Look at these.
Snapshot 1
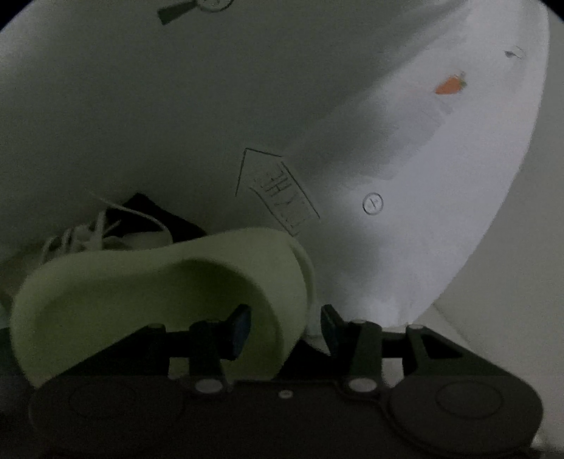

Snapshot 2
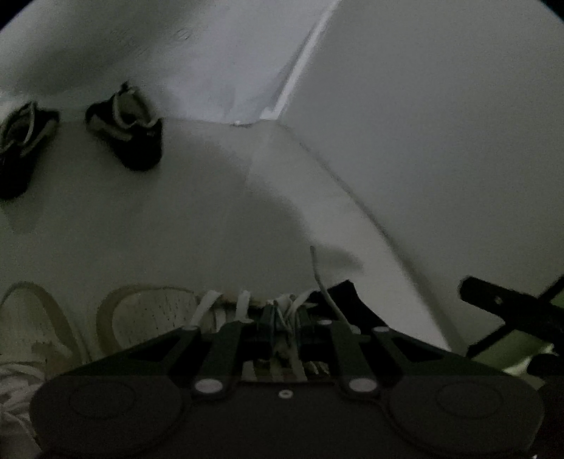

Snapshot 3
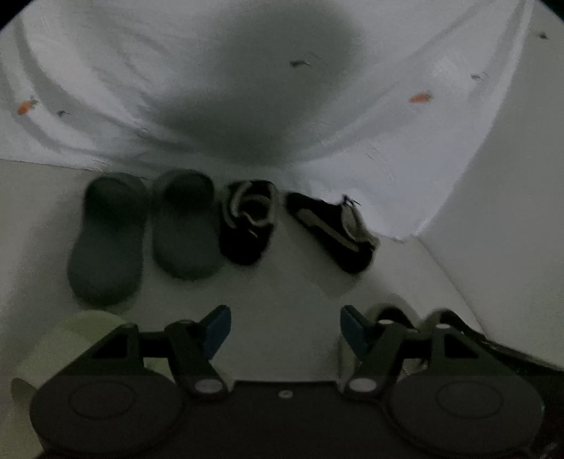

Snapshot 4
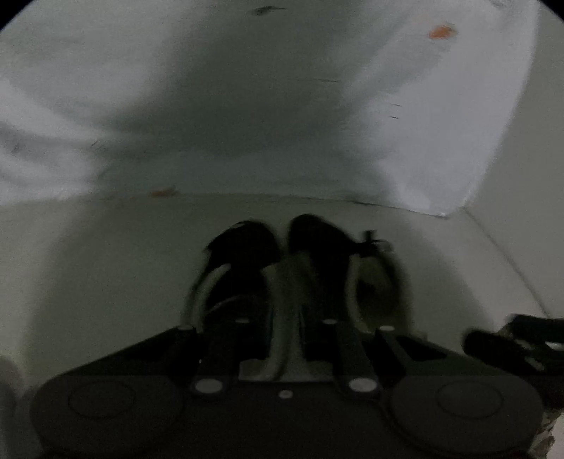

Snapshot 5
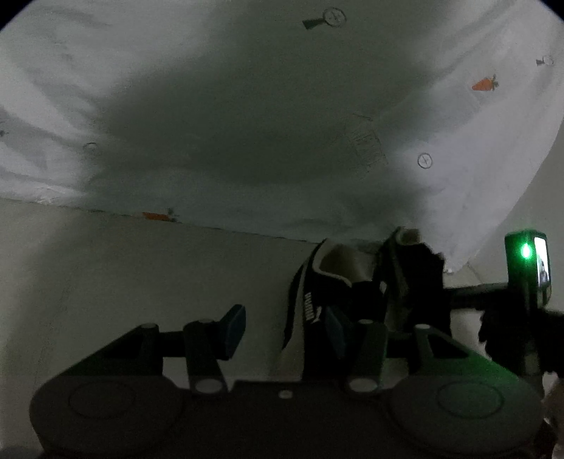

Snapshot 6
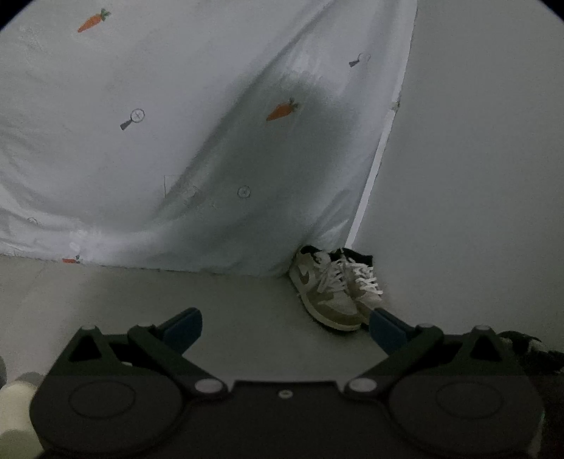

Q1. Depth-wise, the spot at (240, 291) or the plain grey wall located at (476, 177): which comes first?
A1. the plain grey wall located at (476, 177)

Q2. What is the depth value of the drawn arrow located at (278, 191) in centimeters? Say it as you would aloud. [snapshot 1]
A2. twenty-two centimetres

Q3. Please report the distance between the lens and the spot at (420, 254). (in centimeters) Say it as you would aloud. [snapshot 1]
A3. thirty-six centimetres

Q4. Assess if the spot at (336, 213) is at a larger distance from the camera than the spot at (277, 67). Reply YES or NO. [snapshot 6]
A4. YES

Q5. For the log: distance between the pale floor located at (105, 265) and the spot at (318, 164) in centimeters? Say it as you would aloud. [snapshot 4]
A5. thirty-seven centimetres

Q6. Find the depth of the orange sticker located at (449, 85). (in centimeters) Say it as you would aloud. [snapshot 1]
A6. twenty-two centimetres

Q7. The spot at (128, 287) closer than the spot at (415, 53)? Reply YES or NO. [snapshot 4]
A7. YES

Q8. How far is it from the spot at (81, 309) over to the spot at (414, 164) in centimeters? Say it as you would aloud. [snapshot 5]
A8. forty-nine centimetres

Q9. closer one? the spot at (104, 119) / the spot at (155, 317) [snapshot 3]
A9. the spot at (155, 317)

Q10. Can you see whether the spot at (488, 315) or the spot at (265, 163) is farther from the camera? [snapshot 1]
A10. the spot at (488, 315)

